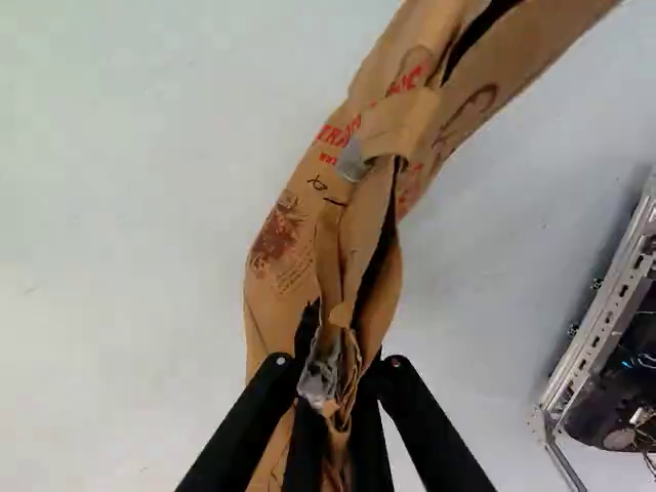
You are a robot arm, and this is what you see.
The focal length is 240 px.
Depth check: is the spot at pixel x=263, y=152 in front of the spot at pixel x=177, y=237 from the camera's point of view? Write 1 for yes and 0 for no.
=> 1
I'd like to know the distance between the spot at pixel x=316, y=473 and the spot at pixel x=416, y=310. Measure in inches. A rough figure will do. Say it as you would aloud.
=> Eighteen inches.
What's the z-distance of the spot at pixel x=214, y=128 from the camera in inches? A rough figure will do. Say it as you would aloud.
=> Sixteen inches.
Q: distance between the spot at pixel x=577, y=192 and the spot at pixel x=214, y=128 in inches? A rough figure will do. Say it as you would aloud.
=> Twenty-four inches.
